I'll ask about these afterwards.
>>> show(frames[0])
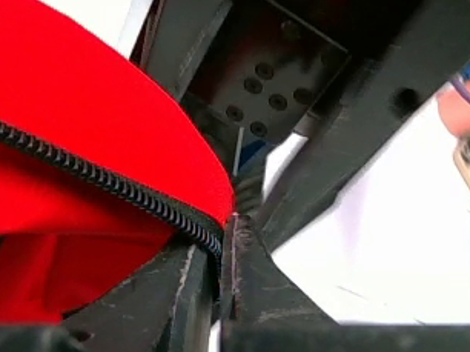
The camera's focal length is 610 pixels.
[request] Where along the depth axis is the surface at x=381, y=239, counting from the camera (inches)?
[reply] around 25 inches
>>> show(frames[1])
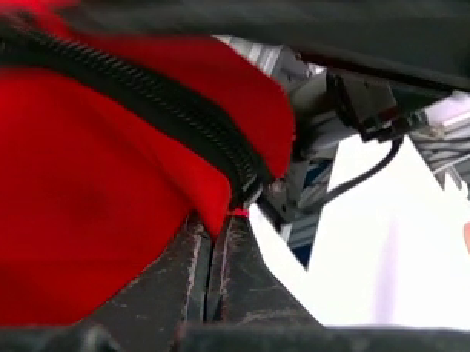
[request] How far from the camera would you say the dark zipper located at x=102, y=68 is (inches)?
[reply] around 5 inches
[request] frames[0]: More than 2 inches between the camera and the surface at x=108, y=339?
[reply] yes
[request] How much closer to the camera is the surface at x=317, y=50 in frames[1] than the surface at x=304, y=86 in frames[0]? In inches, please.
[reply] 3 inches
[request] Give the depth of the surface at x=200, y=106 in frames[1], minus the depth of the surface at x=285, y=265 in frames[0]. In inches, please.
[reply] -15 inches
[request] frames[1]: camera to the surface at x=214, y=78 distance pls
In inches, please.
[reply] around 5 inches
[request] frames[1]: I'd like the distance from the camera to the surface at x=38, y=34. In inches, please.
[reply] around 5 inches
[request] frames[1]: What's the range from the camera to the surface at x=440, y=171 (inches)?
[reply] around 34 inches
